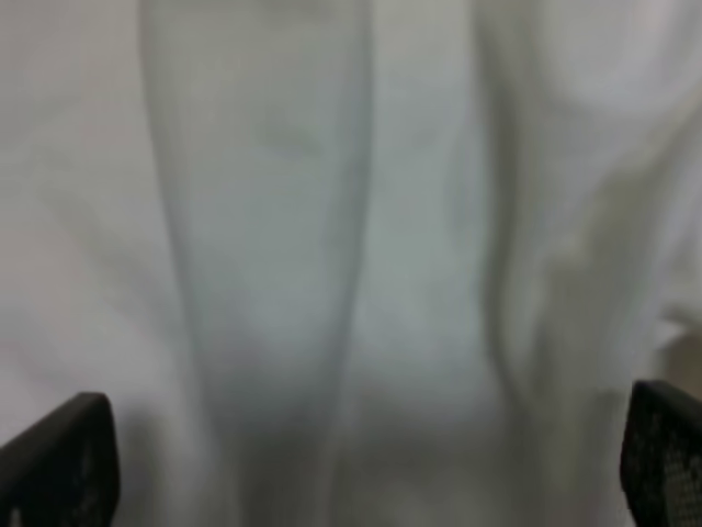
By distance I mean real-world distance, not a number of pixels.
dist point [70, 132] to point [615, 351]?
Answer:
13 cm
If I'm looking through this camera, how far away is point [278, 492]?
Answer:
17 cm
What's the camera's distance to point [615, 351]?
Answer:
16 cm
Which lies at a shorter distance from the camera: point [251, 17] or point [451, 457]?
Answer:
point [251, 17]
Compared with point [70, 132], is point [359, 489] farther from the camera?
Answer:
yes
